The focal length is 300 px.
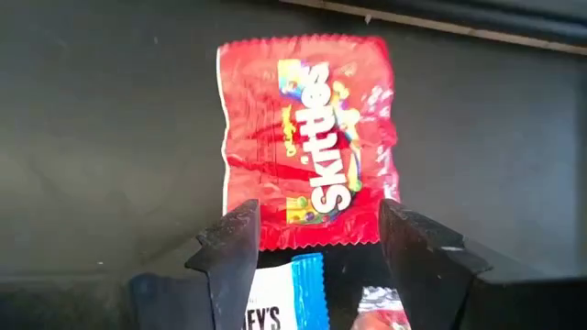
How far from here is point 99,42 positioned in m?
0.131

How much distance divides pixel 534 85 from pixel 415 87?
0.056m

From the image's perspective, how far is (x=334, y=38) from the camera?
0.416 feet

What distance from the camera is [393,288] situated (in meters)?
0.117

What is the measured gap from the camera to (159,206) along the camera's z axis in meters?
0.121

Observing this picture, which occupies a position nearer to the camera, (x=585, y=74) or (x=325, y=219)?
(x=325, y=219)

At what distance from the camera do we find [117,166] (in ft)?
0.403

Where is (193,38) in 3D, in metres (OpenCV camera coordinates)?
(-0.044, -0.056, 0.133)

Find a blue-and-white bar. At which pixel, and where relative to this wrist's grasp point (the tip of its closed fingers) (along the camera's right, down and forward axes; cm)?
(275, 307), offset (-1.7, 3.6, 0.3)

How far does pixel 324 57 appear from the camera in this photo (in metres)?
0.124

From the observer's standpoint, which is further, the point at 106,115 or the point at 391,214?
the point at 106,115

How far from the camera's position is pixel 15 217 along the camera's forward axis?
11.8cm

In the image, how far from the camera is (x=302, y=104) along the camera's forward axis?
0.121 meters

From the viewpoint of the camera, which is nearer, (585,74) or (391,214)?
(391,214)

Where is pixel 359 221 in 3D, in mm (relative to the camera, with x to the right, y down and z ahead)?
(27, 23, 116)

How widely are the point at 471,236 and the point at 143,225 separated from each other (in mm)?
135

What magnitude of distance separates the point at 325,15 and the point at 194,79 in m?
0.067

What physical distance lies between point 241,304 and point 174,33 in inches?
4.61

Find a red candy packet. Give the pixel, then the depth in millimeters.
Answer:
(307, 137), 119 millimeters
